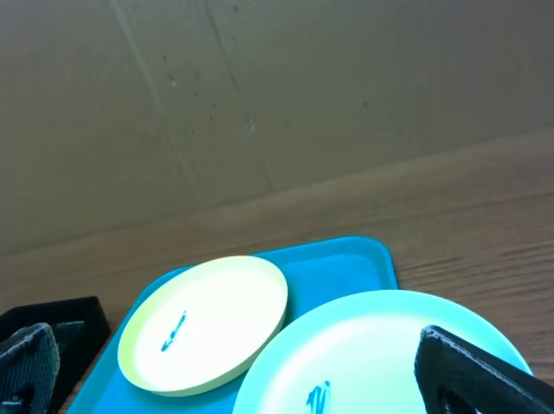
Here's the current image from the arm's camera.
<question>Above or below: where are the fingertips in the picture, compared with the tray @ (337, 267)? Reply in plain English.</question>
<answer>The fingertips appear below the tray @ (337, 267) in the picture.</answer>
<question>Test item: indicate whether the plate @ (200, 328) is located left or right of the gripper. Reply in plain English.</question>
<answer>To reach the plate @ (200, 328), the hand has to go left.</answer>
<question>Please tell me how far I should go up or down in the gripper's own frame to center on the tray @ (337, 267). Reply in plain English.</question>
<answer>For the arm to point straight at the tray @ (337, 267), its up/down shift in the gripper's frame is 5.9 in down.</answer>
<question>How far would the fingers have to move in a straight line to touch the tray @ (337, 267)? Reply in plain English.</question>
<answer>The straight-line distance between the gripper tips and the tray @ (337, 267) is 12.7 in.</answer>
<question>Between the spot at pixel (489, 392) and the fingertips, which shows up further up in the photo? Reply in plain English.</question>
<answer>In the photo, the fingertips appear further up.</answer>
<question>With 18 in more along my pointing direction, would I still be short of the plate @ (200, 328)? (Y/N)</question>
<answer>N.</answer>
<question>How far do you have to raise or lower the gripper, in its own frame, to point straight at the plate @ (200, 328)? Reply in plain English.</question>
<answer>The up/down move of the end effector in its own frame that lines it up with the plate @ (200, 328) is 8.1 in down.</answer>
